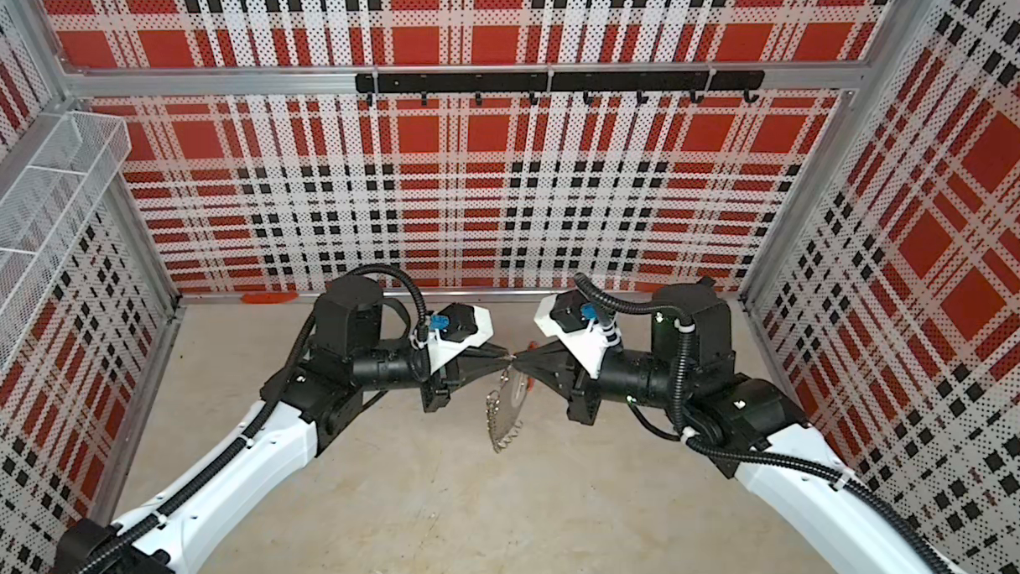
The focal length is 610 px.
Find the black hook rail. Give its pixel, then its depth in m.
(533, 84), 0.913 m
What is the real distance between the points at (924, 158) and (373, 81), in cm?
77.6
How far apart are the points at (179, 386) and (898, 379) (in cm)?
116.0
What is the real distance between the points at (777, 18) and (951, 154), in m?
0.295
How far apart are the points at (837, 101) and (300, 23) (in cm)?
83.4
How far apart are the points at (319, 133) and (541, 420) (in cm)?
61.1
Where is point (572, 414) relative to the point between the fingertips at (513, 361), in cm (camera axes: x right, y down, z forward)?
5.6, 5.6, -5.1
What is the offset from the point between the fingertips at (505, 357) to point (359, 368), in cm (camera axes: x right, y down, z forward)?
-16.1, 1.1, -6.8
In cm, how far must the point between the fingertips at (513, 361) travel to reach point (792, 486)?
30.7
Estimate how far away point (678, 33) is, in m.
0.893
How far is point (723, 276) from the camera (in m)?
1.249
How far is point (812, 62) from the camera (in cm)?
91.6
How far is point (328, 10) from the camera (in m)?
0.862
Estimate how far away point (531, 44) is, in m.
0.902
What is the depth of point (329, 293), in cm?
60.1
